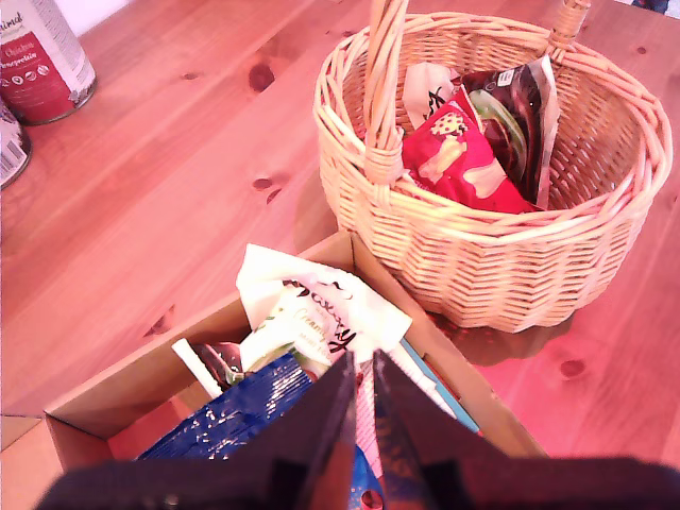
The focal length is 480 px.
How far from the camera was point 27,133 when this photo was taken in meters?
0.449

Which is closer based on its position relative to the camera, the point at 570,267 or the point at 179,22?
the point at 570,267

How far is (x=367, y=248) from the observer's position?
0.290 m

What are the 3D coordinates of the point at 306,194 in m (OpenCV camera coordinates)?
(-0.034, -0.056, 0.404)

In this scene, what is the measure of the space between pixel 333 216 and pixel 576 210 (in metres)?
0.200

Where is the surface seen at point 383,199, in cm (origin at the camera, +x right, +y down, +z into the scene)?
(1.8, -3.2, 24.5)

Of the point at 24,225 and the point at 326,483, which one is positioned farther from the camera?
the point at 24,225

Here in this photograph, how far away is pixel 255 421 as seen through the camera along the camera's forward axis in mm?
251

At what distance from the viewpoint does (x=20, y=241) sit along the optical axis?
39.1 centimetres

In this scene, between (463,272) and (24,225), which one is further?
(24,225)

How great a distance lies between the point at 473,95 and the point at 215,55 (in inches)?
11.87

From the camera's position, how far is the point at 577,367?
31.8cm

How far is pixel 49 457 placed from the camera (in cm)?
24.3

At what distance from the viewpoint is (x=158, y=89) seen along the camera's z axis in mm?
481

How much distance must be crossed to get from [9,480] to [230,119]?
0.331 m

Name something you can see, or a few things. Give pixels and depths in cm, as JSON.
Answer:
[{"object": "woven basket", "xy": [509, 265], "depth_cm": 24.7}, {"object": "blue bag", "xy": [240, 409], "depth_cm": 25.5}, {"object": "white bag", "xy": [319, 307], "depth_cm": 28.0}]

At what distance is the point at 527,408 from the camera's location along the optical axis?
1.003 feet

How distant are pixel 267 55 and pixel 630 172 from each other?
0.382 meters
